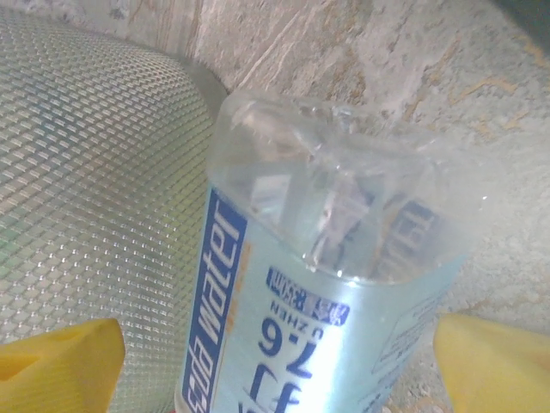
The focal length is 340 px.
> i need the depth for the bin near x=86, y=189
12.0 cm
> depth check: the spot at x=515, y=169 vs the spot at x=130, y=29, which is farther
The spot at x=130, y=29
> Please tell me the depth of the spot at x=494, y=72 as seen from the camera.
8.1 cm
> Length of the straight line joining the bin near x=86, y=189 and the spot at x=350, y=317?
10.5 cm
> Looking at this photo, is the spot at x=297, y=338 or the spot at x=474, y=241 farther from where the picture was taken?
The spot at x=474, y=241
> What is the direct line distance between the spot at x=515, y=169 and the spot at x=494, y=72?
2.4 cm
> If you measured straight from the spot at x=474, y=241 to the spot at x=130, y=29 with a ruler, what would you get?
28.2 cm
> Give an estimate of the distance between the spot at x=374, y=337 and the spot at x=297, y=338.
1.5 cm
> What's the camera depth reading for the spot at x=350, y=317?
5.9 cm
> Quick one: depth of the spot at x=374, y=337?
6.4 cm
